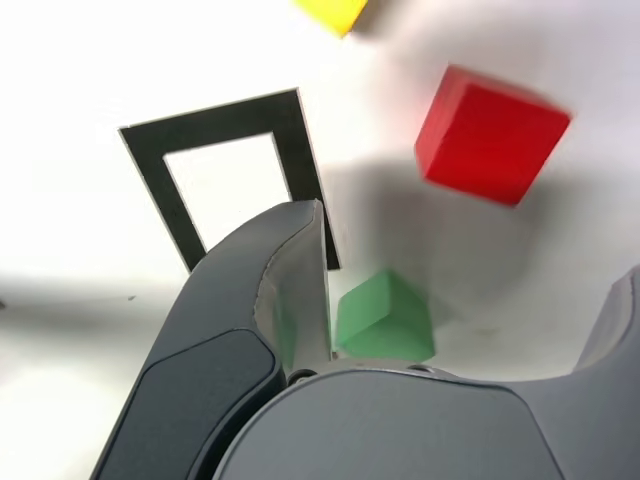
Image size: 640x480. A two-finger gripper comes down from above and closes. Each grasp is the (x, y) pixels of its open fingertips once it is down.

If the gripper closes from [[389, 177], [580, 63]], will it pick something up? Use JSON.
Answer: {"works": true}

